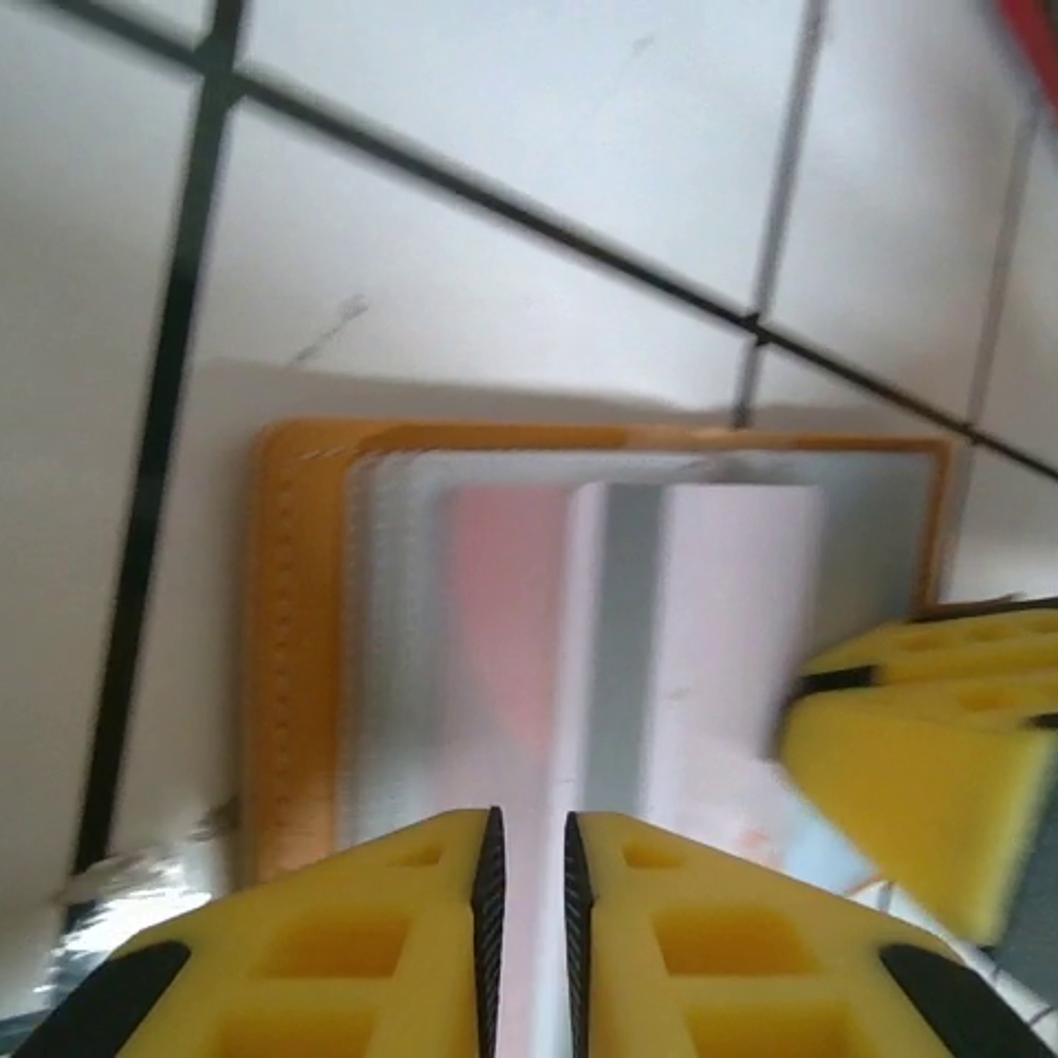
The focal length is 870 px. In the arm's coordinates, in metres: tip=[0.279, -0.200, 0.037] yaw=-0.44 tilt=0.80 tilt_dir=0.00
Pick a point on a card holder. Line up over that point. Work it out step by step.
Card holder: at (298, 640)
Spot straight below the gripper: (434, 797)
Gap right in the image ≈ -0.015 m
Gap up in the image ≈ 0.022 m
Image right, in the arm's axes = (cos(yaw), sin(yaw)) = (cos(-0.44), sin(-0.44)) = (0.905, -0.426)
Image up, in the arm's axes = (-sin(yaw), cos(yaw)) = (0.426, 0.905)
Move = gap right · image right + gap up · image up = -0.015 · (0.905, -0.426) + 0.022 · (0.426, 0.905) = (-0.004, 0.026) m
Goal = tip + move = (0.279, -0.200) + (-0.004, 0.026) = (0.275, -0.174) m
Distance to move = √((-0.004)² + 0.026²) = 0.026 m
Lined up before moving (within 0.02 m)? 0.026 ≥ 0.02, so no
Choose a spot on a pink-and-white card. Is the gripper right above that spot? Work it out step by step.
Pink-and-white card: at (704, 640)
Spot straight below the gripper: (434, 797)
Gap right in the image ≈ 0.050 m
Gap up in the image ≈ 0.011 m
Image right, in the arm's axes = (cos(yaw), sin(yaw)) = (cos(-0.44), sin(-0.44)) = (0.905, -0.426)
Image up, in the arm's axes = (-sin(yaw), cos(yaw)) = (0.426, 0.905)
Move = gap right · image right + gap up · image up = 0.050 · (0.905, -0.426) + 0.011 · (0.426, 0.905) = (0.050, -0.011) m
Goal = tip + move = (0.279, -0.200) + (0.050, -0.011) = (0.329, -0.211) m
Distance to move = √(0.050² + (-0.011)²) = 0.051 m
Lined up (within 0.02 m)? 0.051 ≥ 0.02, so no
